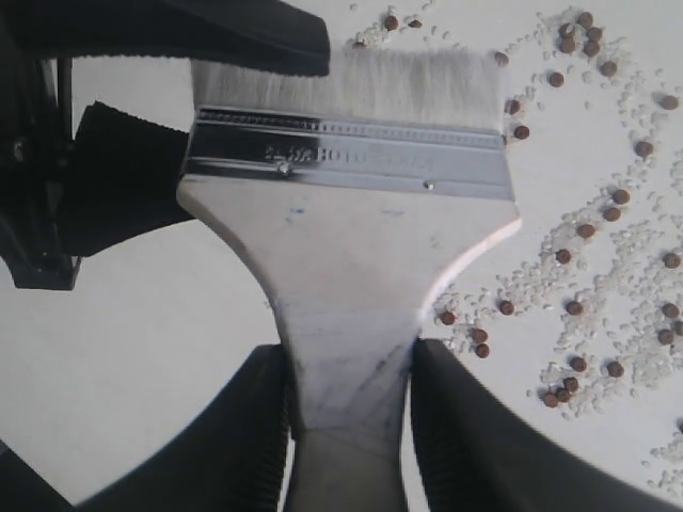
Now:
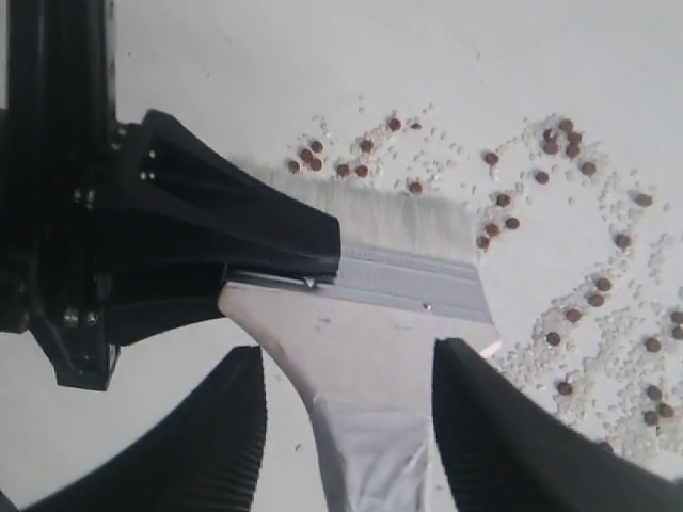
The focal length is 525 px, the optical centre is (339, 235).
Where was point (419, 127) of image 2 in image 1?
[419, 25]
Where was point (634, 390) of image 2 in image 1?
[649, 309]
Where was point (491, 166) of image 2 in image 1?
[499, 69]
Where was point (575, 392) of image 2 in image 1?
[585, 311]
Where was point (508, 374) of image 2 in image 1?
[513, 295]
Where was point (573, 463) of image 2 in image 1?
on the gripper
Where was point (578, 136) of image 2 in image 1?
[599, 31]
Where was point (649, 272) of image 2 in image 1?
[671, 182]
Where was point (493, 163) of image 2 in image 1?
[502, 65]
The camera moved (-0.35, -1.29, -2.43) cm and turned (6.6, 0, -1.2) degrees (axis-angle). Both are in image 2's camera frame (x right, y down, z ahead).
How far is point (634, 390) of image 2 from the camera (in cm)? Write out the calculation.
In image 1: (649, 309)
Lens distortion: small
With the camera's turn undone = (649, 309) rotated by (-6.6, 0, 1.2) degrees = (654, 379)
Shift in x = 654 - 634 = 20 px
Pixels from centre = 654 - 339 = 315 px
Depth = (focal length × move right - pixels from centre × move ahead) / shift = (525 × (-0.35) - 315 × (-2.43)) / 20 = (-183.75 - (-765.45)) / 20 = 581.7 / 20 = 29.1 cm
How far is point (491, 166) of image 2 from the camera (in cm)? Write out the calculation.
In image 1: (499, 69)
Lens distortion: small
With the camera's turn undone = (499, 69) rotated by (-6.6, 0, 1.2) degrees = (497, 137)
Shift in y = 137 - 166 = -29 px
Pixels from centre = 137 - 235 = -98 px
Depth = (focal length × move down - pixels from centre × move ahead) / shift = (525 × (-1.29) - (-98) × (-2.43)) / (-29) = (-677.25 - 238.14) / (-29) = -915.39 / (-29) = 31.6 cm
